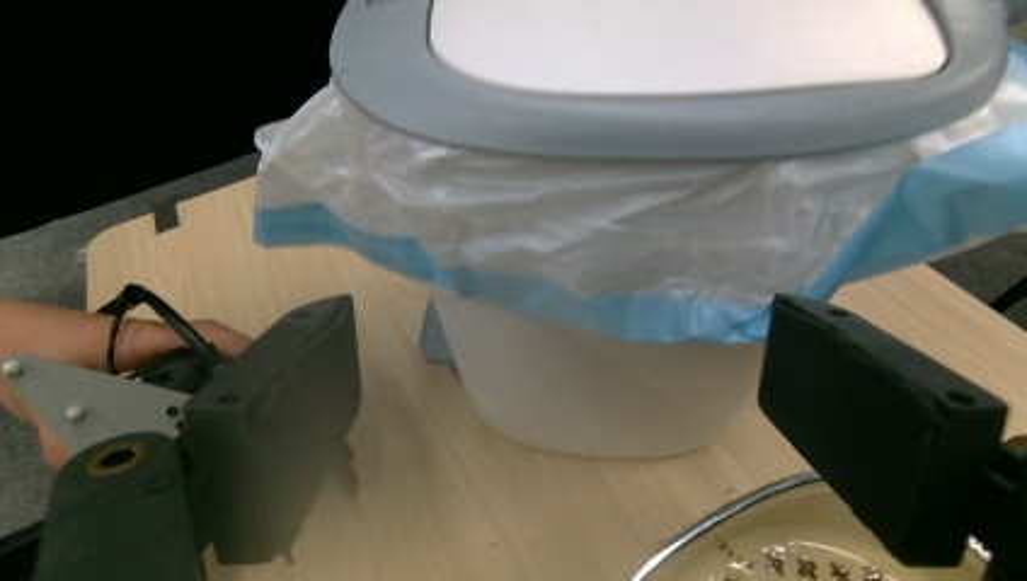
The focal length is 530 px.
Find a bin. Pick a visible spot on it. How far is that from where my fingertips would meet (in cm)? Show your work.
Where the fingertips would meet: pixel (553, 330), depth ≈ 11.2 cm
Bin: pixel (582, 388), depth ≈ 25.1 cm
Forward = object depth - fingertip depth = 25.1 - 11.2 = 13.9 cm
Right of the fingertips ≈ 2.5 cm
Down from the fingertips ≈ 3.8 cm
Straight-line distance = √(forward² + right² + down²) = √(13.9² + 2.5² + 3.8²) = 14.6 cm
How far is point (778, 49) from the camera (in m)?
0.140
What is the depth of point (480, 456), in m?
0.331
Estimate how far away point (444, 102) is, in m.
0.139
